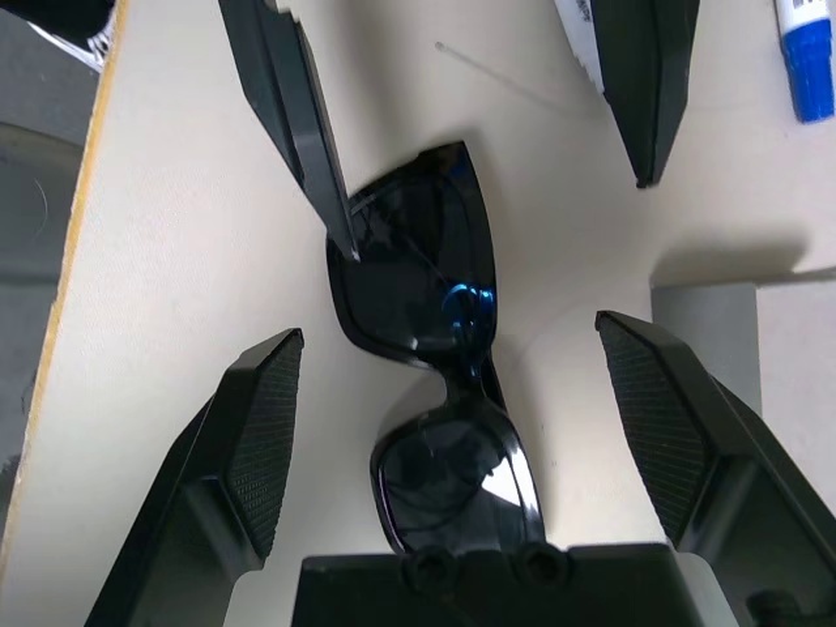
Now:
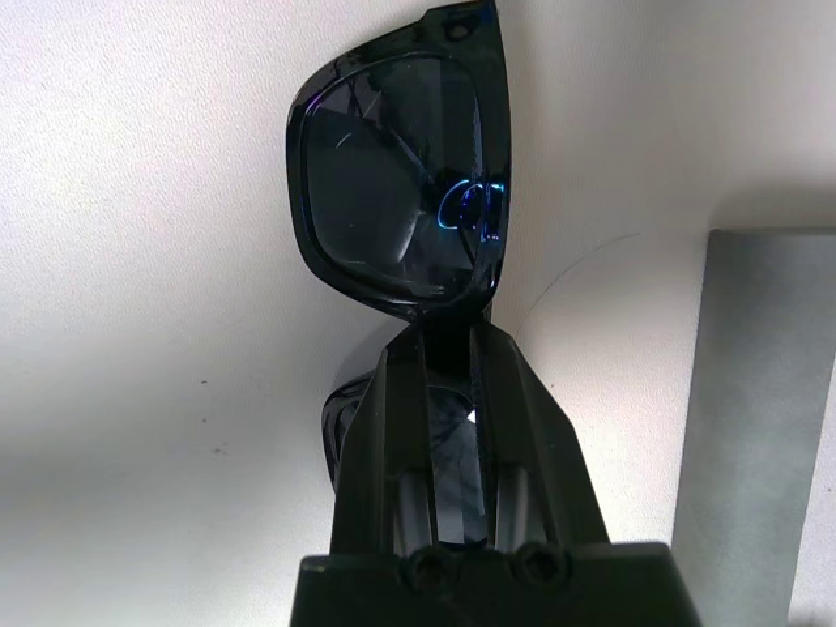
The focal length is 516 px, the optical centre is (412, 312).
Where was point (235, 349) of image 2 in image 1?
hidden
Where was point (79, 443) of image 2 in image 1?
hidden
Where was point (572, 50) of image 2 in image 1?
[526, 169]
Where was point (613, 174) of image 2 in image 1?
[569, 253]
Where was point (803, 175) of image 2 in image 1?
[712, 240]
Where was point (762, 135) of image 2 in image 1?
[675, 214]
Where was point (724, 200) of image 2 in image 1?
[657, 264]
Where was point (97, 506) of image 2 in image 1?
hidden
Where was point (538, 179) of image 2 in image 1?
[514, 262]
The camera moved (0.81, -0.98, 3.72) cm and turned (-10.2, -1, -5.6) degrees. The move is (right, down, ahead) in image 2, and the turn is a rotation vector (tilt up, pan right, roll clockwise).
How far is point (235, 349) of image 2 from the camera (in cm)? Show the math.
In image 1: hidden, so can't triangulate
Estimated depth ≈ 14.0 cm
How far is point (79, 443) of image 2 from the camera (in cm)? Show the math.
In image 1: hidden, so can't triangulate
Estimated depth ≈ 14.3 cm
